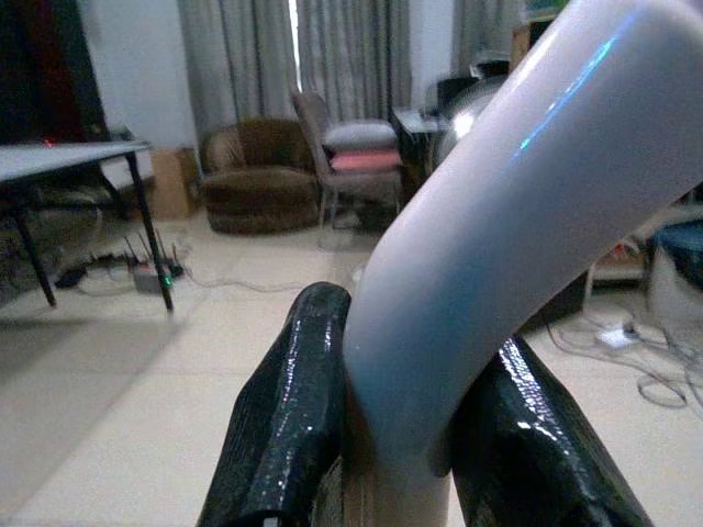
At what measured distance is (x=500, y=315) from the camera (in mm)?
61

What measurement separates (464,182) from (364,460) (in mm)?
45

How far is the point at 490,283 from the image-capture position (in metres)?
0.059

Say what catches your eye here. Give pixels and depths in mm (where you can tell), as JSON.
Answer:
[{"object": "pale handle", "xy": [495, 220], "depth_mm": 58}, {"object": "brown armchair", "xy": [258, 171]}]

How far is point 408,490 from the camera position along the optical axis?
7.3 centimetres

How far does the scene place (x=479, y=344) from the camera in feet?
0.202

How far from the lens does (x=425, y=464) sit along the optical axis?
0.228 feet

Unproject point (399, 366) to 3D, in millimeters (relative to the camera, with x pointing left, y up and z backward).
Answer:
(-7, -15, -62)

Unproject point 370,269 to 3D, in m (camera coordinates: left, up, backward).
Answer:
(-0.003, -0.002, -0.069)

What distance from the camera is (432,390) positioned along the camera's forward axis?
6.3 centimetres

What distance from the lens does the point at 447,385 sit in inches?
2.47

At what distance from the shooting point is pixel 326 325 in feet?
0.235

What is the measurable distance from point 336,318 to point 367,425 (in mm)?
17

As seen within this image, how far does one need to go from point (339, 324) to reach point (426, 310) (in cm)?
1.7
